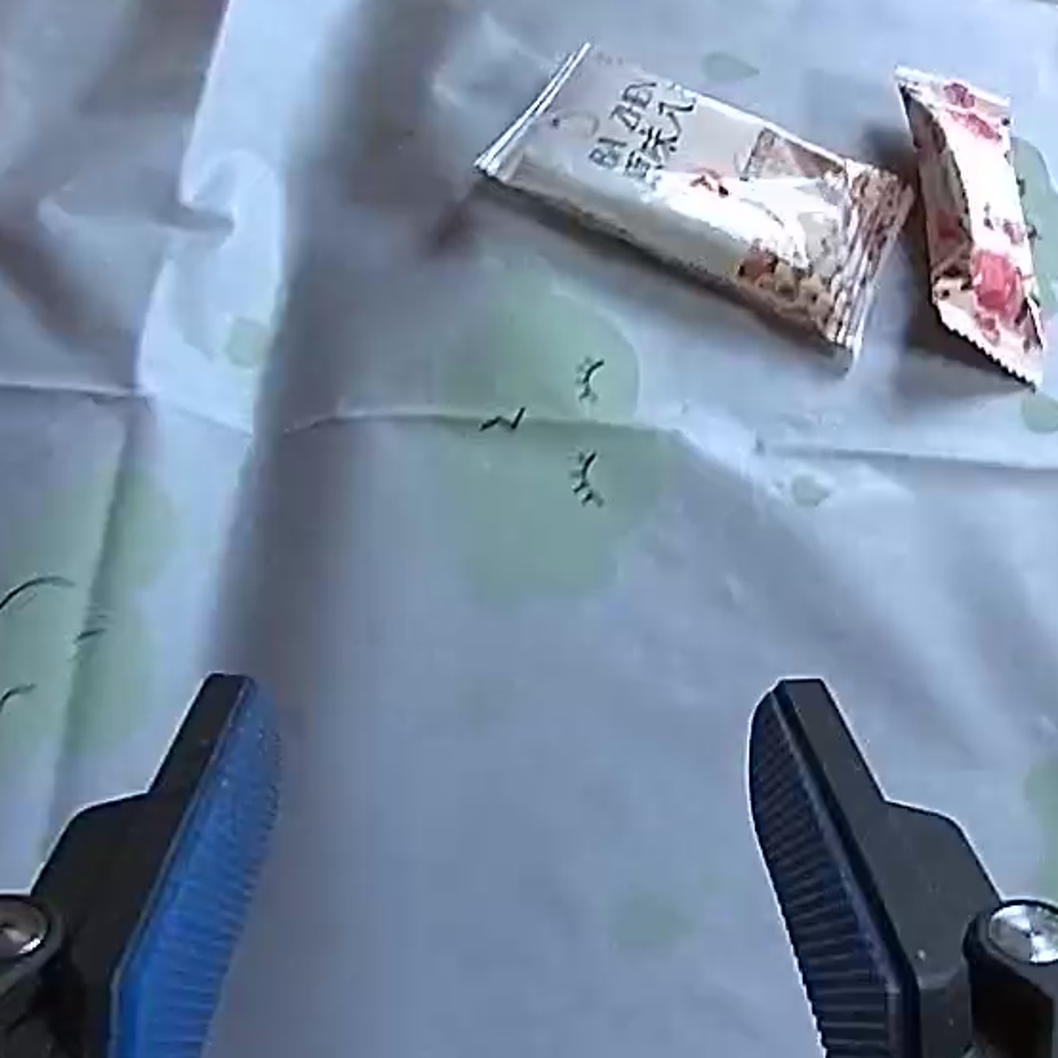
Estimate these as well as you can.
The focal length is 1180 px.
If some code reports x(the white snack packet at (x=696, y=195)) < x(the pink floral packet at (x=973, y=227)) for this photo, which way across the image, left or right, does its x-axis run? right
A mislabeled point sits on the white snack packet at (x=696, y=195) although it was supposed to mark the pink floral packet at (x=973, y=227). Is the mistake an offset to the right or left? left
